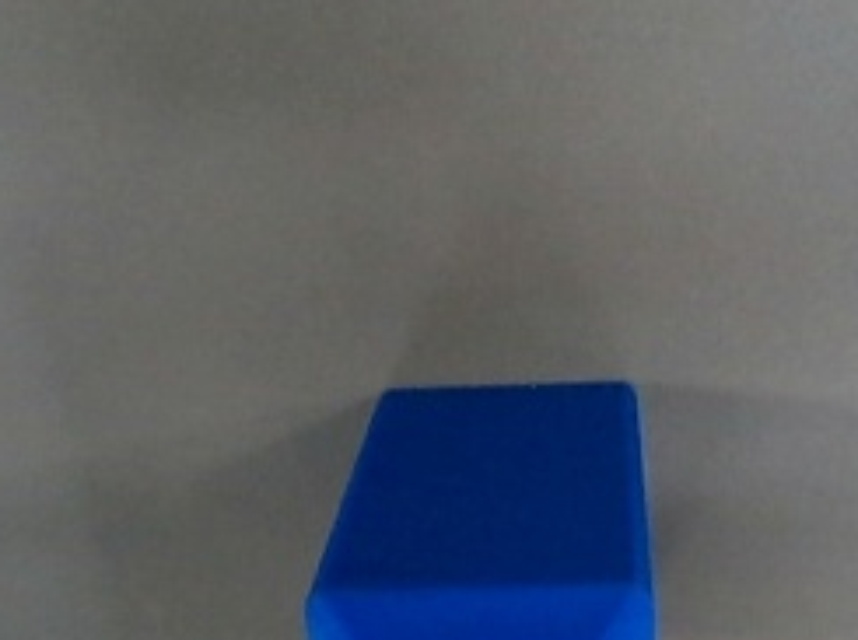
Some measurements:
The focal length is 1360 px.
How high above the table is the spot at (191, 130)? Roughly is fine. Its height is 0.00 m.
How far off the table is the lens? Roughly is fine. It's 0.22 m up.
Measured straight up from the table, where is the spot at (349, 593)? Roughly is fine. It's 0.06 m up.
